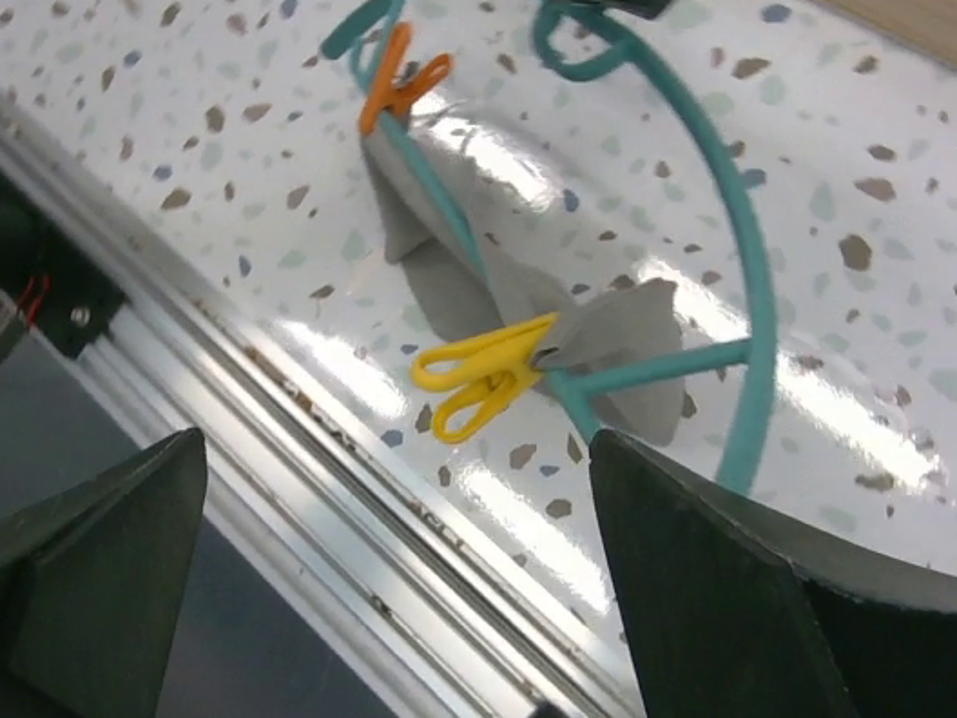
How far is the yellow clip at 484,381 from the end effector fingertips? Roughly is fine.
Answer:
9 cm from the fingertips.
